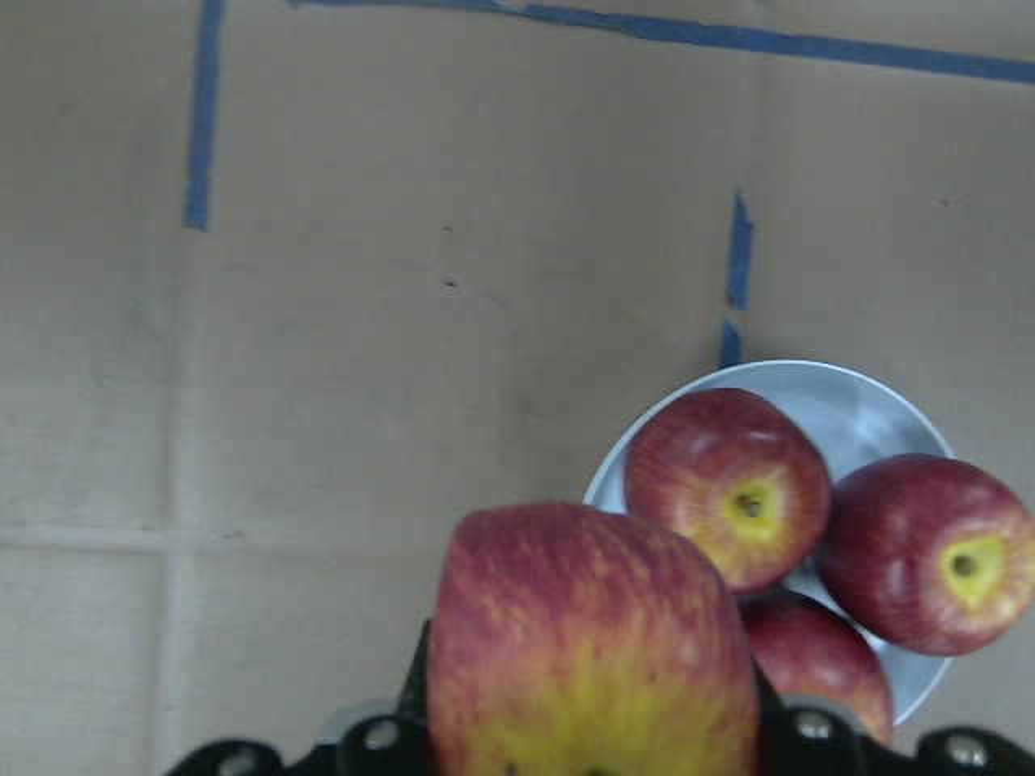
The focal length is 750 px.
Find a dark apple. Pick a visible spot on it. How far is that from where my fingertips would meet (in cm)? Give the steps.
Where the fingertips would meet: at (576, 660), depth ~ 16.0 cm
Dark apple: at (723, 469), depth ~ 26.1 cm
Ahead = object depth - fingertip depth = 26.1 - 16.0 = 10.1 cm
Right of the fingertips ~ 5.9 cm
Down from the fingertips ~ -3.0 cm
Distance = sqrt(ahead**2 + right**2 + down**2) = sqrt(10.1**2 + 5.9**2 + (-3.0)**2) = 12.1 cm
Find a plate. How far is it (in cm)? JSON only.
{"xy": [849, 413], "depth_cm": 33.3}
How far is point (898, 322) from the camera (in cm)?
33.8
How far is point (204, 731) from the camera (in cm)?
32.6
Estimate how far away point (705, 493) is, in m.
0.261
